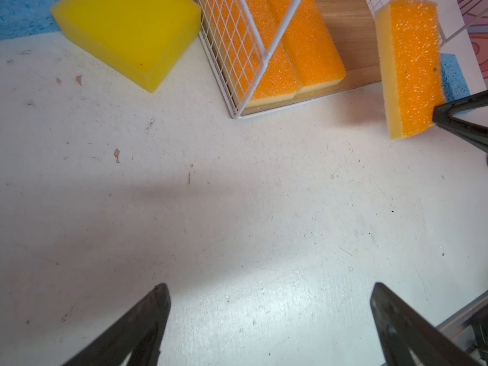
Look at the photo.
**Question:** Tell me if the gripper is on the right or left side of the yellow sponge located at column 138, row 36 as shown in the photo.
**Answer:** right

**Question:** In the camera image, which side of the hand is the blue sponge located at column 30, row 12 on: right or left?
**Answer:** left

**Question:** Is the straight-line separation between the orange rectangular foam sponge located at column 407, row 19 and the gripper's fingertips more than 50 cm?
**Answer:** no

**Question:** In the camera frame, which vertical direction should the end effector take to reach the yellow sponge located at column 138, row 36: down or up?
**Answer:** up

